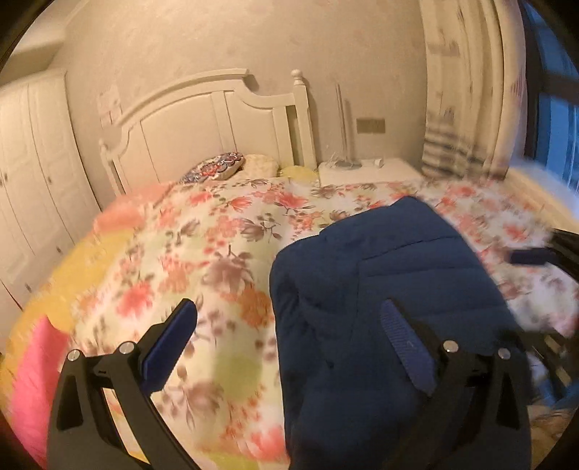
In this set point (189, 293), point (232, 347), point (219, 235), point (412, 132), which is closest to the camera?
point (232, 347)

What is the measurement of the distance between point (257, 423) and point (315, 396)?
9.2 centimetres

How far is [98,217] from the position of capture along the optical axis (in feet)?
3.247

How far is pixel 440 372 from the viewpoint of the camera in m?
0.055

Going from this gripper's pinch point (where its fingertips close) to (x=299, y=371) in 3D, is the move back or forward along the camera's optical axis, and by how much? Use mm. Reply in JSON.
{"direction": "forward", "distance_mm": 34}

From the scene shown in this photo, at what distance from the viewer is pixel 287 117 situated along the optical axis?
106.8cm

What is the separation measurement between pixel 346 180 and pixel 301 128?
39.9 centimetres

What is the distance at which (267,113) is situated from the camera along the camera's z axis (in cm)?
105.6

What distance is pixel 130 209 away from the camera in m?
1.001

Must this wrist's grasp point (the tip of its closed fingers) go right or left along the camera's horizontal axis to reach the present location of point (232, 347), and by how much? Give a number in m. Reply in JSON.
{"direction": "left", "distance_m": 0.067}

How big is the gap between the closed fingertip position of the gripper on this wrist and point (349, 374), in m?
0.090

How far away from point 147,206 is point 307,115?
94.5 cm

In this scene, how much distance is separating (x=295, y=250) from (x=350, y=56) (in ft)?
3.927

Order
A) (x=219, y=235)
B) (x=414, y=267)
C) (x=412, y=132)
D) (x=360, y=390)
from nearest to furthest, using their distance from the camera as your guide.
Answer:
1. (x=360, y=390)
2. (x=414, y=267)
3. (x=219, y=235)
4. (x=412, y=132)

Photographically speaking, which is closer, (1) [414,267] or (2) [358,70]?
(1) [414,267]

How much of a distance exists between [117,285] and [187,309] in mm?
330

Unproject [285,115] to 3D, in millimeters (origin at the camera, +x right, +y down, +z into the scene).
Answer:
(-21, -650, 1056)

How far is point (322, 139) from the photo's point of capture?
1.154 m

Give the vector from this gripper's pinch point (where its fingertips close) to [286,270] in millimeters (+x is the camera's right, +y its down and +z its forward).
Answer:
(-3, 0, 116)

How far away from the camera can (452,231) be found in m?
0.229

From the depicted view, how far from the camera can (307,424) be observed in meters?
0.122

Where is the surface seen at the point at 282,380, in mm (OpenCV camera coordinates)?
(-6, 122, 165)

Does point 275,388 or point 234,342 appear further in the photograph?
point 234,342

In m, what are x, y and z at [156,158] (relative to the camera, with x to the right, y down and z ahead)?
(-0.873, -0.527, 1.216)

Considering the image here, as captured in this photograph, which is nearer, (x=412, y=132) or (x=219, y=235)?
(x=219, y=235)

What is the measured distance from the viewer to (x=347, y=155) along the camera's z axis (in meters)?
1.184

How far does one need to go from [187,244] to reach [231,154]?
80.2 cm
